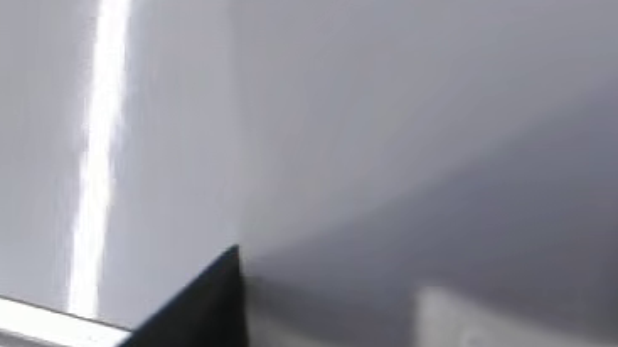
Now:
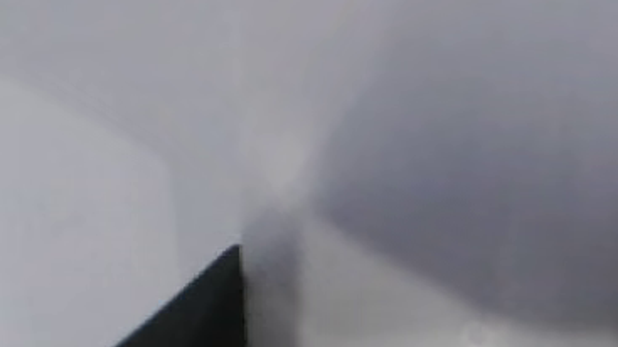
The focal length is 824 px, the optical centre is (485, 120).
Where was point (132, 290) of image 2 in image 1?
out of view
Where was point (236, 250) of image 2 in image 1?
on the gripper
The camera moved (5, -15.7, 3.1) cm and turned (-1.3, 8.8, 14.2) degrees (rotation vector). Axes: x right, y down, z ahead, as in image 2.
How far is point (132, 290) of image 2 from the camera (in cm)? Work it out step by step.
In image 1: out of view, so can't triangulate
Depth: about 16.5 cm
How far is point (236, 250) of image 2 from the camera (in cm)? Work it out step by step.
In image 1: it moves with the camera, so can't triangulate
Depth: about 11.3 cm
